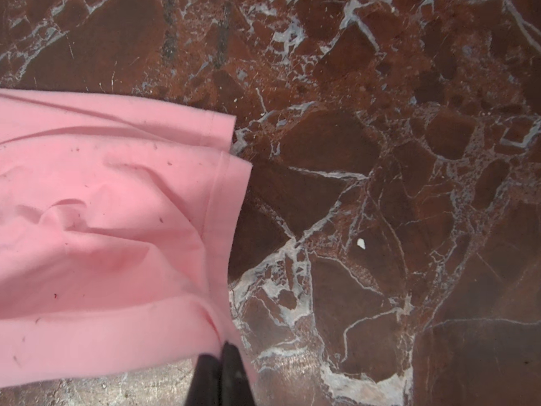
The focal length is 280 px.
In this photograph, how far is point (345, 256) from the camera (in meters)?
0.22

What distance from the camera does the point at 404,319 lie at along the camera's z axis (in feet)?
0.74

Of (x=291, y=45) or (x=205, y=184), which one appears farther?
(x=291, y=45)

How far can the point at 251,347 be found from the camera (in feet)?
0.68

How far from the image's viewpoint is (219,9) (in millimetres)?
220

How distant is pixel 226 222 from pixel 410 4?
0.21 metres

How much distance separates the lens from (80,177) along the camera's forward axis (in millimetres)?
185

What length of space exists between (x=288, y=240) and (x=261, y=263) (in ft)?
0.08

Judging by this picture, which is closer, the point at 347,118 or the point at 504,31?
the point at 347,118

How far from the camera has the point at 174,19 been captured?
8.43 inches

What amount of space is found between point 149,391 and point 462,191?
0.26 metres

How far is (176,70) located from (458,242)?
24.2 centimetres

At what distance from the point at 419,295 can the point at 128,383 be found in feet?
0.71

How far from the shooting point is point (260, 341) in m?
0.21

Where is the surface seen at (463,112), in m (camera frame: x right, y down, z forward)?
(0.140, -0.064, 0.243)

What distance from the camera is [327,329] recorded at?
0.708 feet

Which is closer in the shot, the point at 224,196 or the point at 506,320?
the point at 224,196

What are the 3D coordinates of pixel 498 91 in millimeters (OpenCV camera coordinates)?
(165, -79, 248)

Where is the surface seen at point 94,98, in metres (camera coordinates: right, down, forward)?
(-0.137, -0.077, 0.196)

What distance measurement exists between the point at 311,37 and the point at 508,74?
14.9cm

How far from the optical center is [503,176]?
24.3 cm
